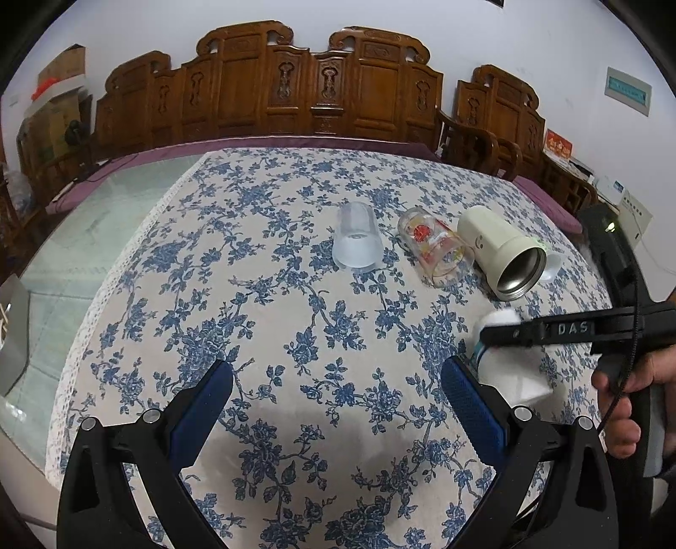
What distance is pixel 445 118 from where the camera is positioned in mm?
1006

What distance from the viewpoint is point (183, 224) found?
358 millimetres

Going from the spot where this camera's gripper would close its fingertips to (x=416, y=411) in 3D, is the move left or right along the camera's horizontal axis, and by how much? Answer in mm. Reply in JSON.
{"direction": "right", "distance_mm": 69}

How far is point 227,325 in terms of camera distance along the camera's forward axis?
24.5 centimetres

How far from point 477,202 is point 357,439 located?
56.5 cm

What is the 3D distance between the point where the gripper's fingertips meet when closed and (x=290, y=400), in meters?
0.101

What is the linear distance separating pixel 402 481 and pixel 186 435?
0.173 metres

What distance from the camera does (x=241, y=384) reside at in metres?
0.204

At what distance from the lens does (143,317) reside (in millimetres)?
234

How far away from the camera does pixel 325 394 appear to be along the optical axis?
208mm

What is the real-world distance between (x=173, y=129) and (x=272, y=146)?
697 millimetres

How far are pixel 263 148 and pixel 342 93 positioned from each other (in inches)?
30.38

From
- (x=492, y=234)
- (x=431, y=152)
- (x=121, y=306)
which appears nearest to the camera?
(x=121, y=306)

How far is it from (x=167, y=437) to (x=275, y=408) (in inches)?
5.78

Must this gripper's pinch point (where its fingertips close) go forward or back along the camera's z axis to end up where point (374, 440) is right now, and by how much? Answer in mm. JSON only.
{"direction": "forward", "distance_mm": 53}

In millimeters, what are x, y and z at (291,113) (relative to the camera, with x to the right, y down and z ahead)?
(-237, -881, 1090)

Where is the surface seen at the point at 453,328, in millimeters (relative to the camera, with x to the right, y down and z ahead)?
(130, 46, 270)

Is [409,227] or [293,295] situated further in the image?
[409,227]

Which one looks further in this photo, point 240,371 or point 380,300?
point 380,300

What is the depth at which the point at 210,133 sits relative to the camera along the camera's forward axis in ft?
3.572

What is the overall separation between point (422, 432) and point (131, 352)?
11.58 inches

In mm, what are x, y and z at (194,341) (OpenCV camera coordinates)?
(-143, 54, 226)

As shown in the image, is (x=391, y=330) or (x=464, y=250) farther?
(x=464, y=250)

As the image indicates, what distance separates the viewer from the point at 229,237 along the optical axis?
0.344 metres

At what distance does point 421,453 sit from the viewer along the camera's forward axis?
175 millimetres

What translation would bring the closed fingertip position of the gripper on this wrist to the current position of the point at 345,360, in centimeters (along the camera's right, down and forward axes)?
(0.7, 3.4, 10.4)

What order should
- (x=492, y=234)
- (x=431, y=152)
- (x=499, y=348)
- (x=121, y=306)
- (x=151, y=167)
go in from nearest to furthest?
(x=499, y=348)
(x=121, y=306)
(x=492, y=234)
(x=151, y=167)
(x=431, y=152)
